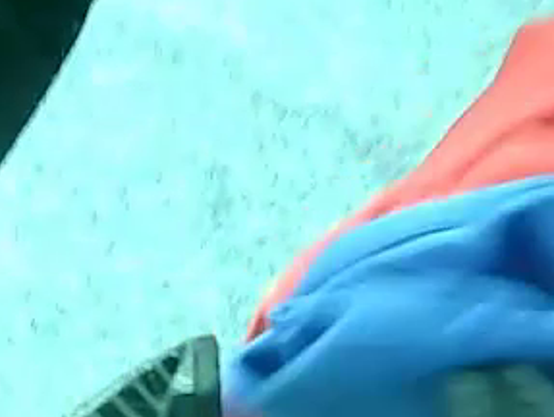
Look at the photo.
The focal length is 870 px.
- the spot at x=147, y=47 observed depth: 14.3 in
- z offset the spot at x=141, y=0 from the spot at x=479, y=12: 2.3 in
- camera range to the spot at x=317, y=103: 12.9 in
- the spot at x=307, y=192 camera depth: 12.6 in
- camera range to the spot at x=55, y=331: 13.7 in
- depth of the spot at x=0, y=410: 13.6 in
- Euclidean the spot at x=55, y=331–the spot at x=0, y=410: 1.5 in
